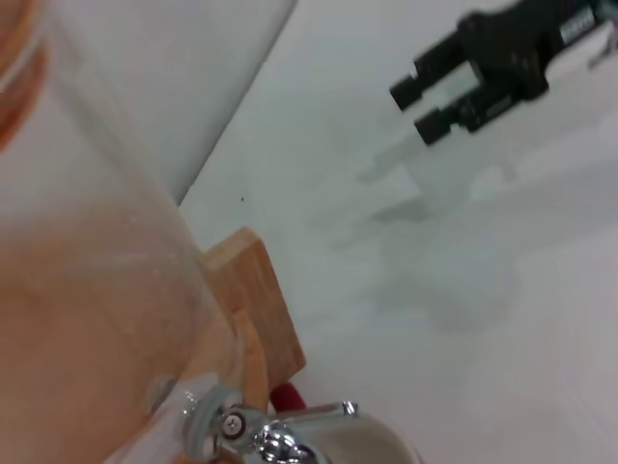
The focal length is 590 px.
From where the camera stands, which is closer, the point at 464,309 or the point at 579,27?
the point at 579,27

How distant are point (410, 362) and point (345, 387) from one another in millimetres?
47

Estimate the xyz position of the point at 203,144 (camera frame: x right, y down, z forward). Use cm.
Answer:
(-9.6, -8.7, 56.8)

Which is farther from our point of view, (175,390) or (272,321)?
(272,321)

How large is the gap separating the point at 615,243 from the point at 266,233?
0.858 feet

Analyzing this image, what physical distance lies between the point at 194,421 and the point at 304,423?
46 mm

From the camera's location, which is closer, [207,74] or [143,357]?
[143,357]

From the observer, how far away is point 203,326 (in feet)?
0.796

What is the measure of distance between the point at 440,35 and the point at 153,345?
50.5 cm

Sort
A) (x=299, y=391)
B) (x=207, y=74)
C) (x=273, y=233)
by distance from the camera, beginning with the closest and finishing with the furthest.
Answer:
1. (x=299, y=391)
2. (x=273, y=233)
3. (x=207, y=74)

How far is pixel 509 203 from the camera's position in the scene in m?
0.462

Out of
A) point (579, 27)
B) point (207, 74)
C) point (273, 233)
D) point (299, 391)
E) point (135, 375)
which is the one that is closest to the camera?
point (135, 375)

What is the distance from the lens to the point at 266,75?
24.64 inches

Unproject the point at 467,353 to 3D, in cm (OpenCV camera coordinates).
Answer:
(11.0, 7.9, 39.3)

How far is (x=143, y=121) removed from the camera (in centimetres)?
49.0

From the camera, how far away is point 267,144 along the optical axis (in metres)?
0.559

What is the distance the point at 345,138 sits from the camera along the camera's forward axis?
54.4 cm

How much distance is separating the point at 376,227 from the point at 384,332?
9.5 cm

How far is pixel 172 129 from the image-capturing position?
52.5 centimetres

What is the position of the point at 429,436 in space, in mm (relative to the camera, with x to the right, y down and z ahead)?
(78, 124, 364)

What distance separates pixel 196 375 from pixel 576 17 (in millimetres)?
288

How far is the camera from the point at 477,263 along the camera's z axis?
43.5cm

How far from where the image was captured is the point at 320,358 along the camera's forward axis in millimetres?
410
